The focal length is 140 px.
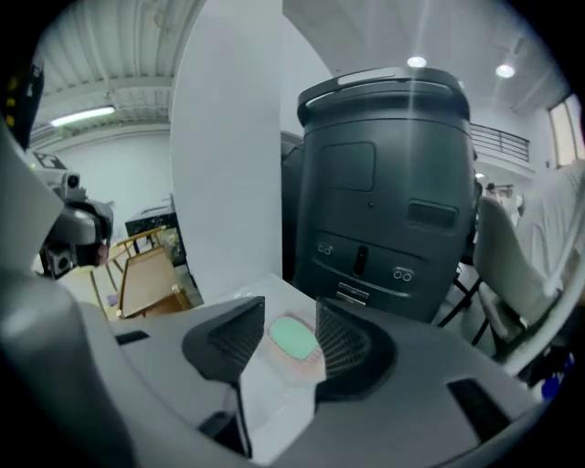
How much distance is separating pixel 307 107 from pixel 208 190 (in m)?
0.355

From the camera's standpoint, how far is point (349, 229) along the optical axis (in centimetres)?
36.5

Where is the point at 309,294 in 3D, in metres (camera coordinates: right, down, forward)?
(0.069, 0.251, 0.519)

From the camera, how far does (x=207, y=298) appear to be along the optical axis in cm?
27.1

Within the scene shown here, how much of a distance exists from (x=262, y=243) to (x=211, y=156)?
236 millimetres

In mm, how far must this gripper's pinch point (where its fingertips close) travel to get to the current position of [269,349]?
180

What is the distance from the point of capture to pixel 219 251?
0.284 meters

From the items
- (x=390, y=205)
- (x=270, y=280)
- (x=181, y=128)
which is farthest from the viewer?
(x=270, y=280)

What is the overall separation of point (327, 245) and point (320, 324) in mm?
345

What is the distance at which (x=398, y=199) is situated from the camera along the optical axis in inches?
10.54

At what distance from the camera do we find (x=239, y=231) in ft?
1.013

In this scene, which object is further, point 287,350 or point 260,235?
point 260,235

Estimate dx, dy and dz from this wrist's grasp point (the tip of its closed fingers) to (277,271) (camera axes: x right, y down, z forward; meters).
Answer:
(-0.039, 0.069, 0.312)

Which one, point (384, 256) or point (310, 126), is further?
point (310, 126)

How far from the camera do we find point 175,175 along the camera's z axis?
19.0 centimetres

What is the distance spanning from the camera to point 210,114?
193 mm

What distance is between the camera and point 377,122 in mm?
245

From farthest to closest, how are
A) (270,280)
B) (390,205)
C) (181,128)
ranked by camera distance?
(270,280) > (390,205) > (181,128)

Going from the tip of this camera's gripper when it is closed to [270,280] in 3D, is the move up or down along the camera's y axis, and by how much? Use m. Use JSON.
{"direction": "down", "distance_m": 0.079}

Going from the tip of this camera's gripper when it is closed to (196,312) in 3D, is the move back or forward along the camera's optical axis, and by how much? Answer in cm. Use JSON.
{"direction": "back", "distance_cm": 4.7}

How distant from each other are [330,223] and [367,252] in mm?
136

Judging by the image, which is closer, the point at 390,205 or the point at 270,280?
the point at 390,205

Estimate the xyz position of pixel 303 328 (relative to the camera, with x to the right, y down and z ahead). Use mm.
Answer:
(21, 187, 234)

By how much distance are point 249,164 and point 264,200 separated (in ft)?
0.301

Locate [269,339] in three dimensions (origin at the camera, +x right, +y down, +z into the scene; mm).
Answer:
(-42, 199, 214)

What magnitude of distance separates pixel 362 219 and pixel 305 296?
24.0 centimetres

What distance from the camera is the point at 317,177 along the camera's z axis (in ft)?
1.314
